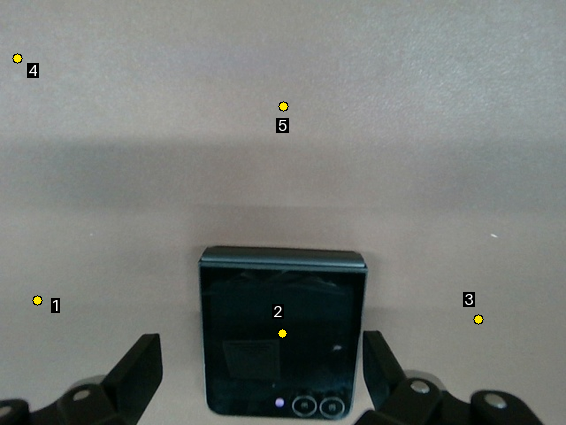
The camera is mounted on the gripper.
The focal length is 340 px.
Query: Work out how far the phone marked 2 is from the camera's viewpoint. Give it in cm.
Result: around 14.8 centimetres
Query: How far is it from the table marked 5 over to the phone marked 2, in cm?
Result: around 9.6 centimetres
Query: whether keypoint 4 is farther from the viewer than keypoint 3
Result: nope
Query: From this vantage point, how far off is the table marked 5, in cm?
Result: around 14.0 centimetres
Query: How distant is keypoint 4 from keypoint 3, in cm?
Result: around 23.1 centimetres
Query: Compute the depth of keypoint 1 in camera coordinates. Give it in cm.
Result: around 16.2 centimetres
